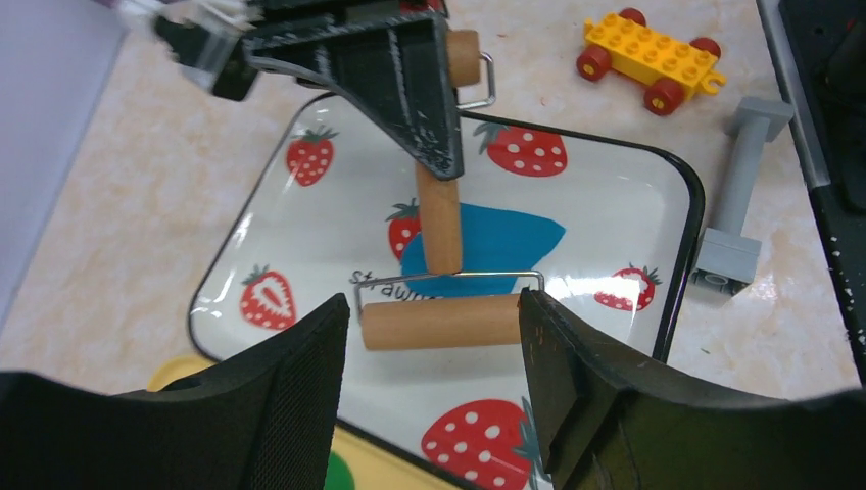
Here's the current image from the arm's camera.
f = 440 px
Prompt: What would the camera-frame (x right, y down, z forward) coordinates of the soft bright-blue modelling-clay dough be, in mm, if you shifted the origin to the gripper's fingertips?
Response: (53, -25, 189)

Prompt: State the position of the wooden rolling pin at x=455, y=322 relative to the fingertips of the gripper as x, y, z values in mm, with the camera axes being x right, y down, z forward.
Response: (9, 25, 108)

